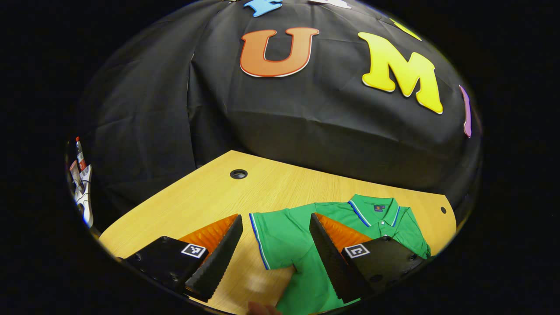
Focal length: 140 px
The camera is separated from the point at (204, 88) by 46.9 centimetres.
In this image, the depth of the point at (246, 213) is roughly 26.3 centimetres.
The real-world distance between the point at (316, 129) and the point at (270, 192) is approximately 25.4 centimetres.
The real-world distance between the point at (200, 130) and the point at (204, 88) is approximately 22.2 centimetres.
